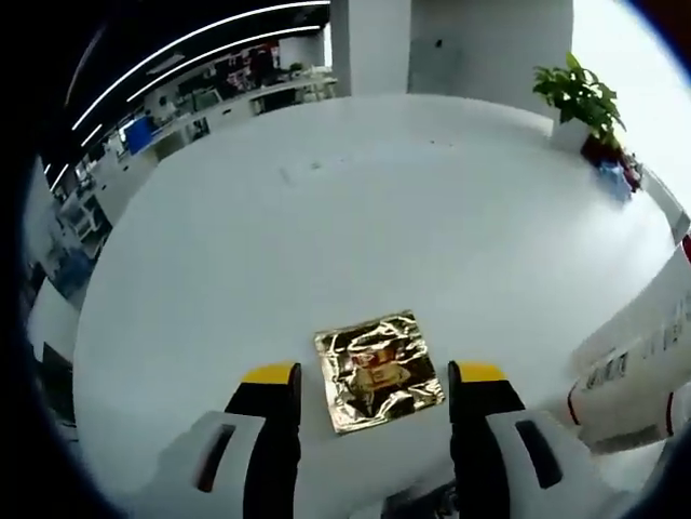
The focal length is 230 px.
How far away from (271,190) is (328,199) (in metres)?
0.08

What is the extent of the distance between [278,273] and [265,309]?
3.3 centimetres

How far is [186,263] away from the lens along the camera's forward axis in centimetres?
17.8

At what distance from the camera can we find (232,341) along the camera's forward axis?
13.2cm

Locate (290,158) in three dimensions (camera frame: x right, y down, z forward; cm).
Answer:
(-11.6, -16.2, 30.3)

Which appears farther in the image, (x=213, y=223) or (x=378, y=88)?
(x=378, y=88)

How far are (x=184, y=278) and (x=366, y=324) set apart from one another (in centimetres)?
17.9

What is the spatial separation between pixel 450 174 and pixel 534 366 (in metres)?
0.24

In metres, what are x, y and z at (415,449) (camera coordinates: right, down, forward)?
(0.025, 0.098, 0.092)

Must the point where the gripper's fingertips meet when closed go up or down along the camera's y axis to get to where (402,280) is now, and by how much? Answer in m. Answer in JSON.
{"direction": "up", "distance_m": 0.040}

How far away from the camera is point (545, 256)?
17.4 centimetres

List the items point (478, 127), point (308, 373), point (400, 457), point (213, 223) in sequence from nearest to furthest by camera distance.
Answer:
1. point (400, 457)
2. point (308, 373)
3. point (213, 223)
4. point (478, 127)

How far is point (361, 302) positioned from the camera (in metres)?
0.15

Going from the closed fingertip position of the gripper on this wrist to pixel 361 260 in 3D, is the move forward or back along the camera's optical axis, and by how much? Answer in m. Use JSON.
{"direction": "forward", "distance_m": 0.050}

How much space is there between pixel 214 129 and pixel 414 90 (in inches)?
96.96

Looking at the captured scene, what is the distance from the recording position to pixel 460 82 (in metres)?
1.79

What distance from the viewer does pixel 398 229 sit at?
19.6 centimetres

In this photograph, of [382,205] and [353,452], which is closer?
[353,452]

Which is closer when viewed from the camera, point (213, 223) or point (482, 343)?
point (482, 343)

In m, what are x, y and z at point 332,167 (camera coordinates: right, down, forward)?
(-0.047, -0.129, 0.275)

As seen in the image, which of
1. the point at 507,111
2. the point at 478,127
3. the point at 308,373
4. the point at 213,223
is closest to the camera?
the point at 308,373

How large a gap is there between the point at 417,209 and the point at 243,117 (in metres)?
2.00

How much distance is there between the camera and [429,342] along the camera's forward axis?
0.13m

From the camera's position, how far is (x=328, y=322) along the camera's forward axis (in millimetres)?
142

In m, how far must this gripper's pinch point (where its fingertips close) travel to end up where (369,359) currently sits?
0.005

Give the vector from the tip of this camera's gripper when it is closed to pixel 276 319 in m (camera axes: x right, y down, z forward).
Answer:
(-0.059, -0.015, 0.019)

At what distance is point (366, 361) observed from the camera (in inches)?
4.89
